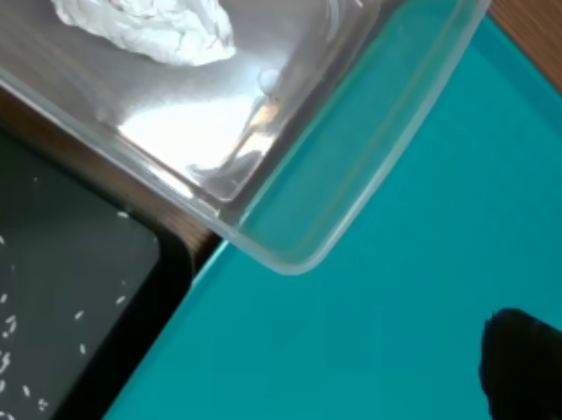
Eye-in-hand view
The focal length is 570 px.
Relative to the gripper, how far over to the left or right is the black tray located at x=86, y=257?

Left: 7.5 centimeters.

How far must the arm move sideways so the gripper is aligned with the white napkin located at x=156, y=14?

Left: 3.1 centimeters.

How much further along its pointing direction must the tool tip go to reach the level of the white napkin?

About 22.4 centimeters.

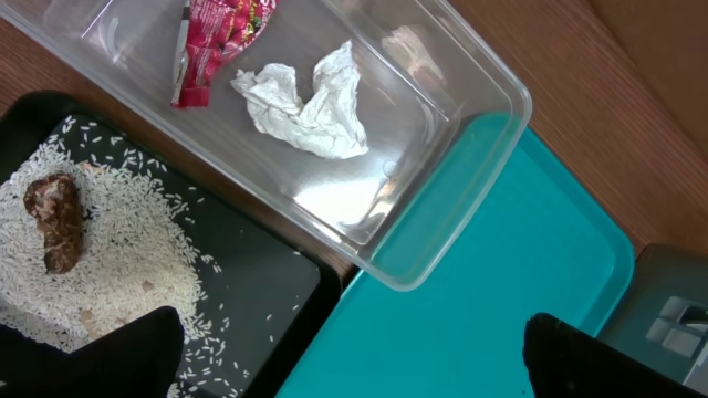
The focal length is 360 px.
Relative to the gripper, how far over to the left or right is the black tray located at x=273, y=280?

Left: 7.5 centimeters.

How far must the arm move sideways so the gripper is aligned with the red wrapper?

Left: 10.1 centimeters.

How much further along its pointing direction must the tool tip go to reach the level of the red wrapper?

About 23.8 centimeters.

